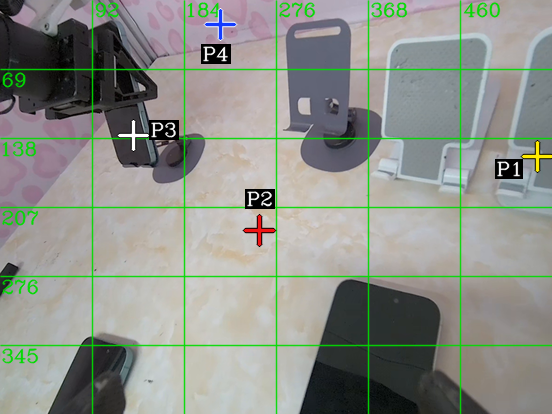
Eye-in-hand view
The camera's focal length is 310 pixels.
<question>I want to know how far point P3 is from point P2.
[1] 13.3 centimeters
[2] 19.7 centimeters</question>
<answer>[2]</answer>
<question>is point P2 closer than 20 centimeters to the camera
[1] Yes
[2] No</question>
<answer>[2]</answer>
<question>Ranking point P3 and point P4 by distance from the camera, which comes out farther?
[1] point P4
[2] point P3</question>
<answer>[1]</answer>
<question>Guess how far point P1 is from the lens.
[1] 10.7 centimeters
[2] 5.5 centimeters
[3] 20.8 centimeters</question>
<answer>[3]</answer>
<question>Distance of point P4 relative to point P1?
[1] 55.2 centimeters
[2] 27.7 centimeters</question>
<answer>[1]</answer>
